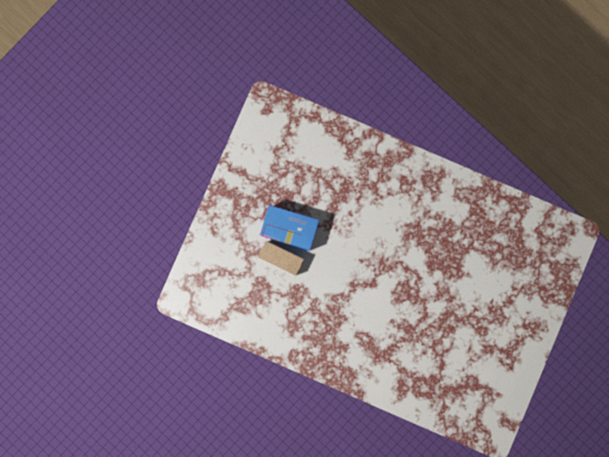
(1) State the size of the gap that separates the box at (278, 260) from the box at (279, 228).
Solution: around 0.004 metres
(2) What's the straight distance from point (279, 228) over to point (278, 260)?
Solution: around 0.040 metres
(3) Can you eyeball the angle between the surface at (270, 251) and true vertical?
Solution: around 90°
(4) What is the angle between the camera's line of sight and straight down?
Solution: around 3°
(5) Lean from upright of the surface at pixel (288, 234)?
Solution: around 90°
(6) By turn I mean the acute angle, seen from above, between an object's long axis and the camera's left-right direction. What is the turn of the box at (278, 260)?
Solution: around 26°
